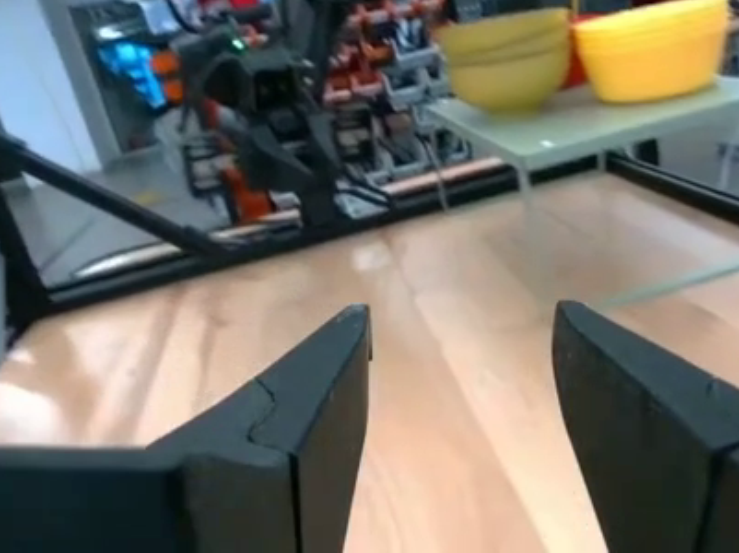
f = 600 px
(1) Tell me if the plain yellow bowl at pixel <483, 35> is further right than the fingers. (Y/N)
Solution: Y
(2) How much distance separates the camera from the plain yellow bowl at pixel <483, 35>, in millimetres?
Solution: 484
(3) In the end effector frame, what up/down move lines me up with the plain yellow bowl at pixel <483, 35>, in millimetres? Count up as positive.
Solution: +29
